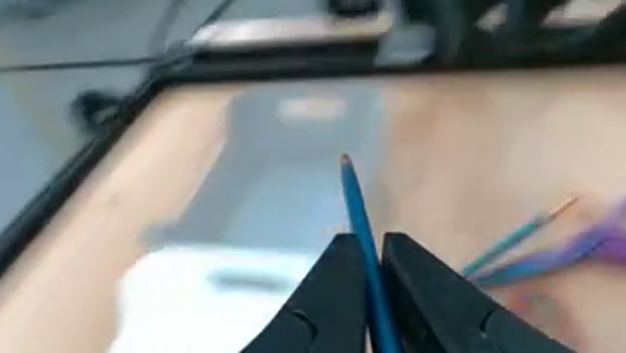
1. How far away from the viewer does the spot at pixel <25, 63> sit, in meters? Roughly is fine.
I'd say 3.20 m.
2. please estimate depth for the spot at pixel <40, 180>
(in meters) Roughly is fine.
Approximately 2.19 m.
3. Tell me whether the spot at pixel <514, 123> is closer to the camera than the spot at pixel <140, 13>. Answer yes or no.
Yes
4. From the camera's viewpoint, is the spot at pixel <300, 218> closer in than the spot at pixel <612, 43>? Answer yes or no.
Yes
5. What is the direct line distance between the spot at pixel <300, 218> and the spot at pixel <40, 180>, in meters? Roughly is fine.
roughly 2.00 m
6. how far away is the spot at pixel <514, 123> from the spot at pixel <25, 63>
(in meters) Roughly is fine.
Around 3.28 m, point to point.
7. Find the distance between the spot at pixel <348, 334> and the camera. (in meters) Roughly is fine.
0.07 m from the camera.
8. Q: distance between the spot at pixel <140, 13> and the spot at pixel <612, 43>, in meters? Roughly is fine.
Somewhere around 3.29 m.
